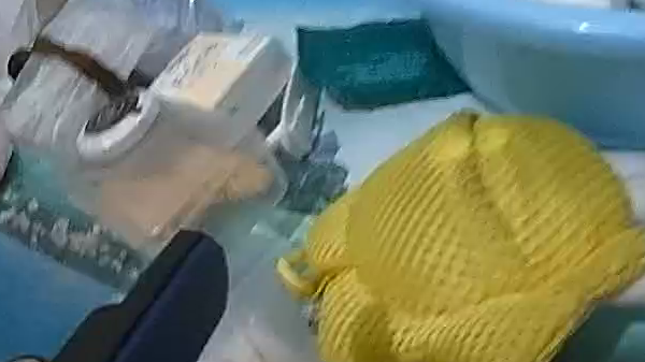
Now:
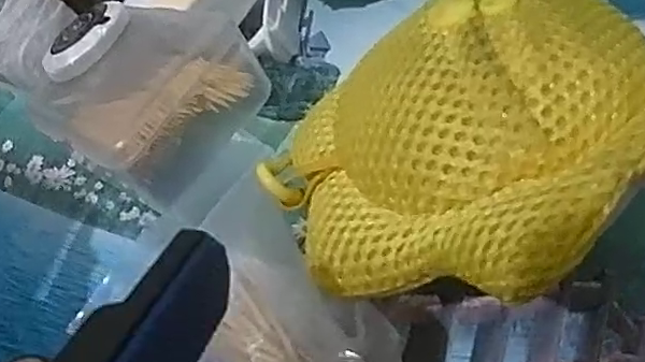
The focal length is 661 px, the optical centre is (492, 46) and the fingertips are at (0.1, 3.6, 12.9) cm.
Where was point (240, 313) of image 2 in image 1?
out of view
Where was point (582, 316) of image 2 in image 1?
out of view
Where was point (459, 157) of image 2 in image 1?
[452, 273]
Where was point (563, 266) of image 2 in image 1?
out of view
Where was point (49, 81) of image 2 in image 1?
[82, 158]
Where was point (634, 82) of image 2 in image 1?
[602, 217]
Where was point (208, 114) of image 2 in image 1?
[229, 203]
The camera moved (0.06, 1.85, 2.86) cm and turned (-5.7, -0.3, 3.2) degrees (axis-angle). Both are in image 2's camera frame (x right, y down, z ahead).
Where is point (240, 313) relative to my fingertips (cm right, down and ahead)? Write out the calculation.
Same point in image 1: out of view, so can't triangulate
Depth by eye ≈ 13.6 cm
Right of the camera ≈ -5.8 cm
Down from the camera ≈ 6.2 cm
From the fingertips = (right, down, depth) - fingertips = (-5.8, 6.2, 13.6) - (0.1, 3.6, 12.9) = (-5.9, 2.6, 0.7) cm
Between the fingers? no
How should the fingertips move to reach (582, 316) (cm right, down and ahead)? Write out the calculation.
Same point in image 1: out of view, so can't triangulate
Depth by eye ≈ 16.2 cm
Right of the camera ≈ 2.4 cm
Down from the camera ≈ 7.1 cm
From the fingertips = (right, down, depth) - fingertips = (2.4, 7.1, 16.2) - (0.1, 3.6, 12.9) = (2.3, 3.5, 3.3) cm
Between the fingers? no
